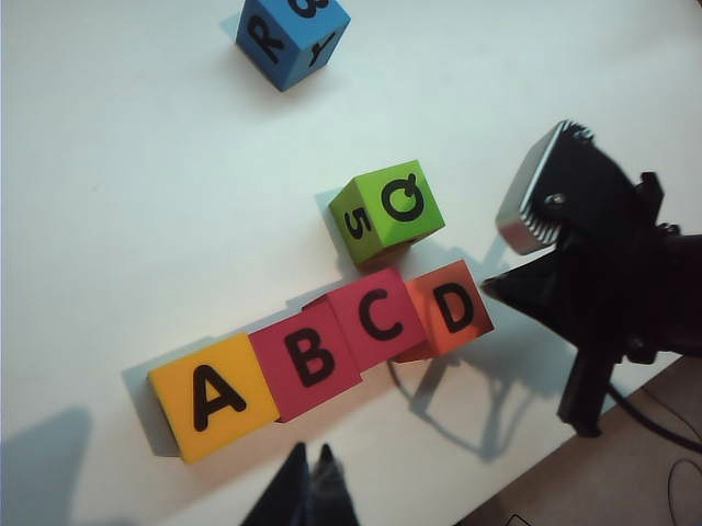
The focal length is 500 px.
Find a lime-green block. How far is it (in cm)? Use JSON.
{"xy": [387, 214], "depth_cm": 31.8}
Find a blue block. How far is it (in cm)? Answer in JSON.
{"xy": [292, 39], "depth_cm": 32.2}
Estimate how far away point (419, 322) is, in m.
0.31
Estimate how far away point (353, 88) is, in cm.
39.3
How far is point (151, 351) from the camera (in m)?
0.29
